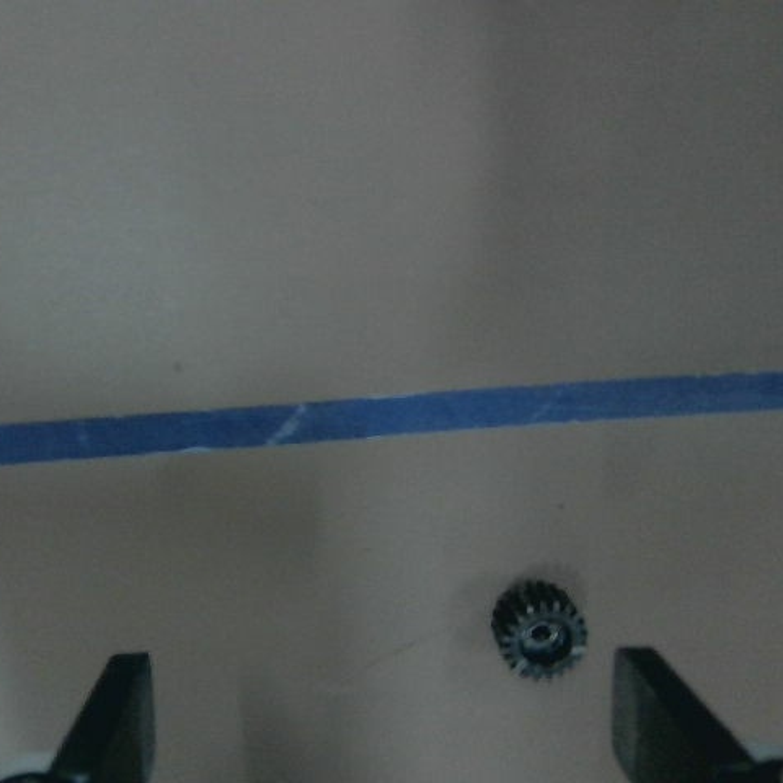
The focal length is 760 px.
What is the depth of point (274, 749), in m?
0.202
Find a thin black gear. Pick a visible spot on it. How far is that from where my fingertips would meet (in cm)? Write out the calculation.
Where the fingertips would meet: pixel (377, 665), depth ≈ 16.0 cm
Thin black gear: pixel (537, 623), depth ≈ 19.2 cm
Ahead = object depth - fingertip depth = 19.2 - 16.0 = 3.2 cm
Right of the fingertips ≈ 4.3 cm
Down from the fingertips ≈ 0.1 cm
Distance = √(ahead² + right² + down²) = √(3.2² + 4.3² + 0.1²) = 5.4 cm
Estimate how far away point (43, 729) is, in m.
0.197
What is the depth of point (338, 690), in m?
0.199
